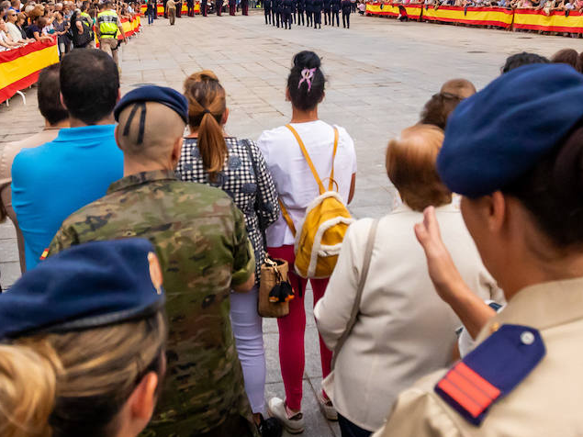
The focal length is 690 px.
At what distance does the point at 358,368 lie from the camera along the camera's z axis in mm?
2192

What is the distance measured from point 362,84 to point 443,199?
1038 centimetres

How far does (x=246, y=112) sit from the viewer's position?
9852 millimetres

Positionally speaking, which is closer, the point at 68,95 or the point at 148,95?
the point at 148,95

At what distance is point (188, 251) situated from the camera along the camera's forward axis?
2023mm

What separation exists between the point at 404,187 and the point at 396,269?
242 millimetres

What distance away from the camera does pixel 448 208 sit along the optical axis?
2.11 metres

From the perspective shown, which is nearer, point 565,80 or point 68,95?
point 565,80

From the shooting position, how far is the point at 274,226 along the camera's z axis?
330 centimetres

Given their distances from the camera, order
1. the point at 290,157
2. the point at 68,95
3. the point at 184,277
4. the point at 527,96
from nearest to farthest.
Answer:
the point at 527,96, the point at 184,277, the point at 68,95, the point at 290,157

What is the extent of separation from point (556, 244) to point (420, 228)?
59cm

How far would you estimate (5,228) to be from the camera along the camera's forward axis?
19.4 feet

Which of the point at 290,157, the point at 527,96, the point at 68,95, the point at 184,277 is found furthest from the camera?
the point at 290,157

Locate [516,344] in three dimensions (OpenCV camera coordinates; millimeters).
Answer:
(330, 182, 1050)

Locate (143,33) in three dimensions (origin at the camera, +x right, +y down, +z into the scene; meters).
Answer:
(-6.24, -7.82, 28.56)

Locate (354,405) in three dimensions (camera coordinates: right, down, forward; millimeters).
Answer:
(193, 563, 2204)

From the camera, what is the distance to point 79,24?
51.5ft

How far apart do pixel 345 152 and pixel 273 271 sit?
755 millimetres

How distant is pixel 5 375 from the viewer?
3.22 ft

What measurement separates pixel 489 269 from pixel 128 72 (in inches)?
571

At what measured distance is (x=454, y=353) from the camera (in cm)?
209

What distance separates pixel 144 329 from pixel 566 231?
0.68 metres

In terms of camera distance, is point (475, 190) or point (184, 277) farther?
point (184, 277)
